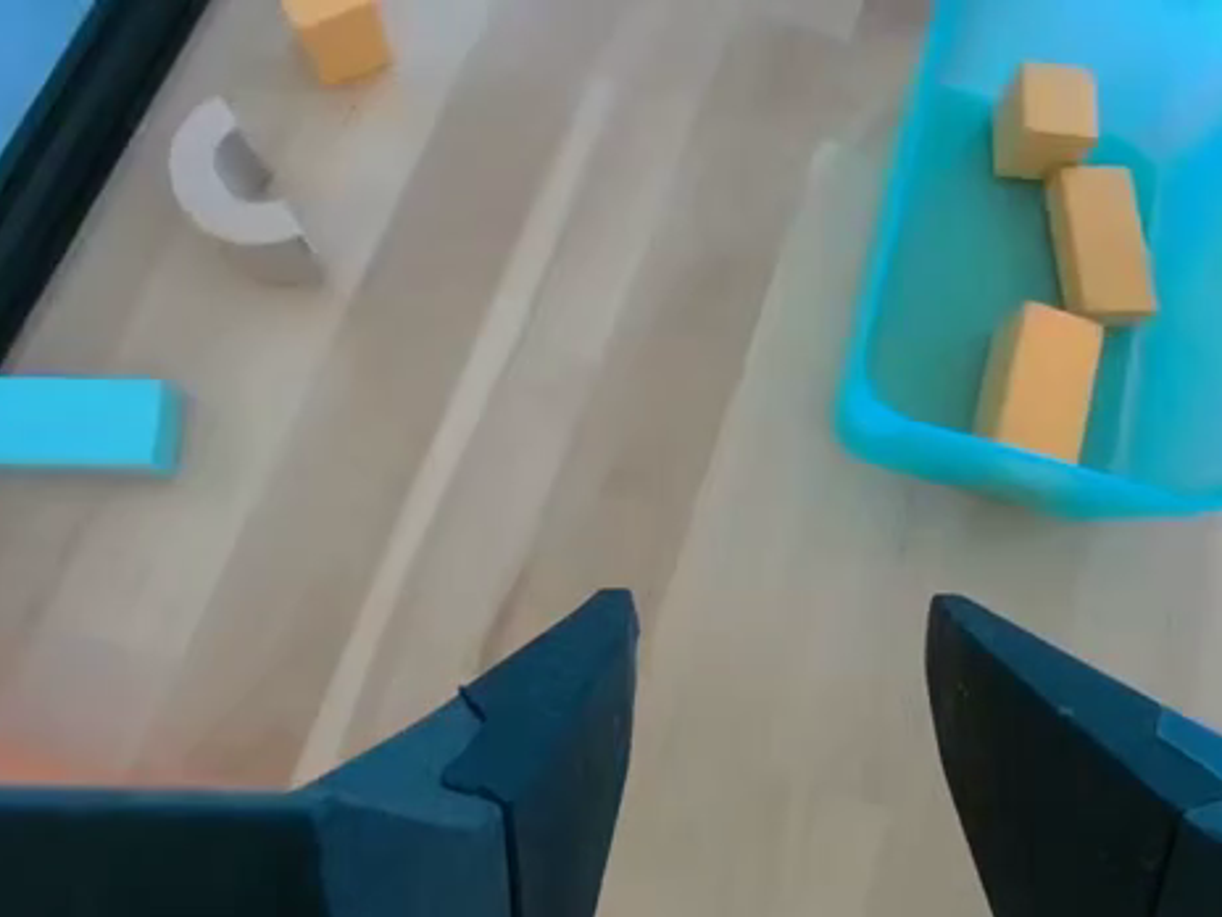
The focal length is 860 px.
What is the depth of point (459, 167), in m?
0.326
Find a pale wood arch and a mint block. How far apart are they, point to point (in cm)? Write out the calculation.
Pale wood arch: pixel (238, 188), depth ≈ 29.9 cm
Mint block: pixel (67, 422), depth ≈ 27.6 cm
Offset in the image plane ≈ 9.5 cm
Depth offset = 29.9 - 27.6 = 2.3 cm
Total distance = √(offset in the image plane² + depth offset²) = √(9.5² + 2.3²) = 9.8 cm
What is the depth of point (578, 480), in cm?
30.2
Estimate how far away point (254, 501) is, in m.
0.289
